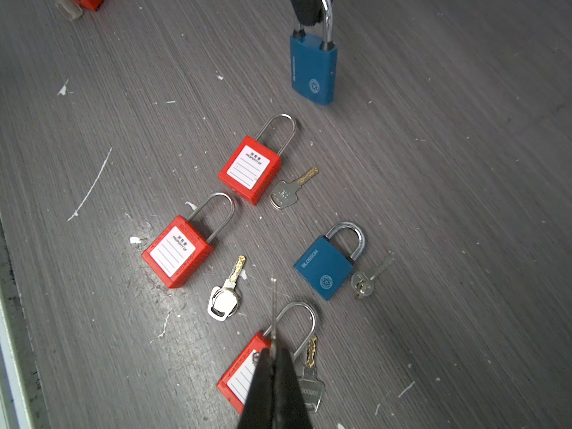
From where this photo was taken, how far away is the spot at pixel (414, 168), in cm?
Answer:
23.4
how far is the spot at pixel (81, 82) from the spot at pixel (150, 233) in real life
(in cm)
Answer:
19.3
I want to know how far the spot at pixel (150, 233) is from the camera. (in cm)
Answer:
22.6
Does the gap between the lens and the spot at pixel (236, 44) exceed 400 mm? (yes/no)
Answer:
no
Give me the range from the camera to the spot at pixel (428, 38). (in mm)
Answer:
266
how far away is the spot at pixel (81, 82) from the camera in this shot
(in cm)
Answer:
26.9
